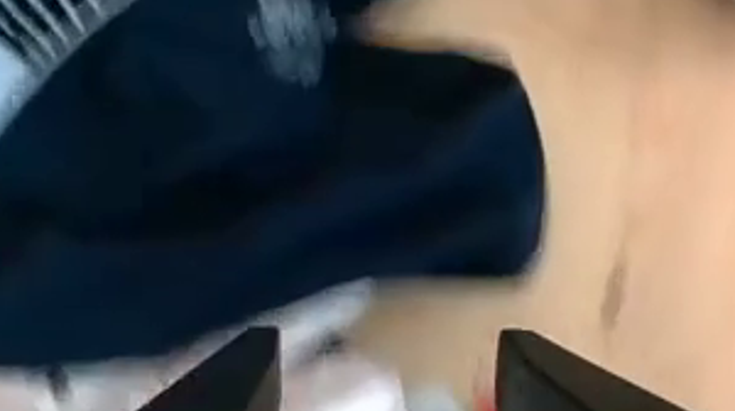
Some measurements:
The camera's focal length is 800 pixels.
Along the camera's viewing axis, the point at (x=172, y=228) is 17 centimeters out.
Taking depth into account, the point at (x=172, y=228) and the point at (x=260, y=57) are 8 centimeters apart.
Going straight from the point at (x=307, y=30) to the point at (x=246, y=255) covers 10 centimeters.
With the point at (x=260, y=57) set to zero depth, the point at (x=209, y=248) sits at -6 centimeters.
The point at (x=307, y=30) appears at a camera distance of 24 centimeters.
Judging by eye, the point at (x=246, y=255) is 17 centimeters from the camera.
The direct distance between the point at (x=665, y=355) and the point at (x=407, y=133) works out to 11 centimeters.
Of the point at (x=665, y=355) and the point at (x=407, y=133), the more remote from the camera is the point at (x=665, y=355).
